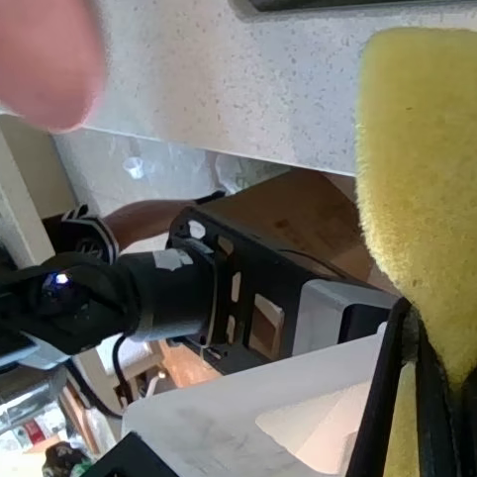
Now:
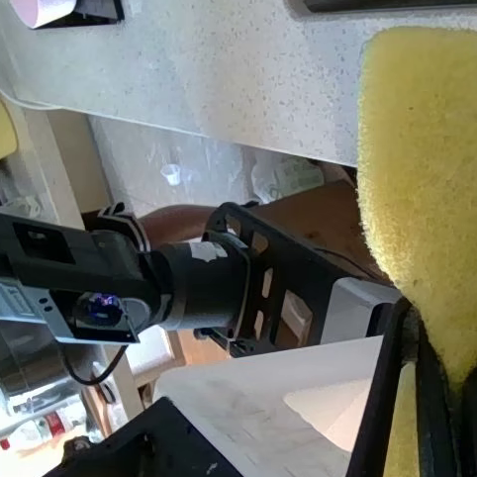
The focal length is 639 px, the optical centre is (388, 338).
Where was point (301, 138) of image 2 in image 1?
[258, 141]
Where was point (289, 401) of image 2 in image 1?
[261, 423]
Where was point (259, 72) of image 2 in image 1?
[210, 75]
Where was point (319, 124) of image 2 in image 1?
[275, 127]
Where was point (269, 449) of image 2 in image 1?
out of view
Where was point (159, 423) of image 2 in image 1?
[129, 460]
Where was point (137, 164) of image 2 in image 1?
[97, 159]
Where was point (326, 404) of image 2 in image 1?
[298, 424]
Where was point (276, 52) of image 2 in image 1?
[225, 54]
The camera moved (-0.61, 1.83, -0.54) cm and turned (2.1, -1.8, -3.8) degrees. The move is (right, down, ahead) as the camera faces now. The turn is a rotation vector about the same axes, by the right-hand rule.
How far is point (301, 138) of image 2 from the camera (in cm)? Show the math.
Match in image 1: (258, 141)
Lens distortion: small
With the camera's turn undone = (258, 141) rotated by (-2.1, 1.8, 3.8) degrees = (292, 160)
Disparity in y = 160 - 138 = 22 px
Pixels from centre = 160 - 338 = -178 px
Depth = (focal length * move down - pixels from centre * move ahead) / disparity = (639 * 1.83 - (-178) * (-0.54)) / 22 = (1169.37 - 96.12) / 22 = 1073.25 / 22 = 48.8 cm
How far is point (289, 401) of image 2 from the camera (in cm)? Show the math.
Match in image 1: (261, 423)
Lens distortion: small
With the camera's turn undone = (261, 423) rotated by (-2.1, 1.8, 3.8) degrees = (275, 438)
Disparity in y = 438 - 401 = 37 px
Pixels from centre = 438 - 338 = 100 px
Depth = (focal length * move down - pixels from centre * move ahead) / disparity = (639 * 1.83 - 100 * (-0.54)) / 37 = (1169.37 - (-54)) / 37 = 1223.37 / 37 = 33.1 cm
